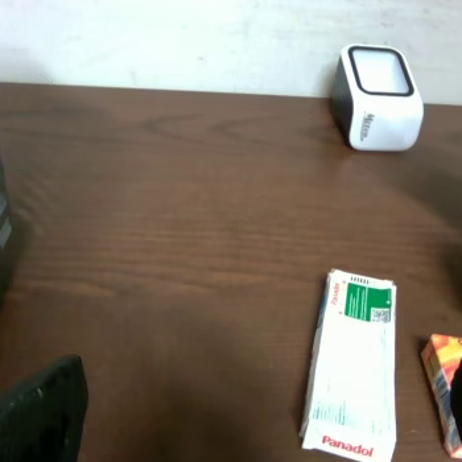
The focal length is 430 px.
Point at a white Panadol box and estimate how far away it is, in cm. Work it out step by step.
Pixel: (350, 408)
Edges: (313, 360), (393, 371)
Size in pixels = sqrt((393 - 313)**2 + (371 - 360)**2) = 81 px
Actual size ~ 5.2 cm
Depth = focal length * actual size / size in pixels = 430 * 5.2 / 81 = 27.6 cm
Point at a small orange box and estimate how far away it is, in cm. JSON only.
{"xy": [446, 349], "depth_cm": 28.8}
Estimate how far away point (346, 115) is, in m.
0.513
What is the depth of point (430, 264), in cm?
38.7
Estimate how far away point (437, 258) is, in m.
0.394
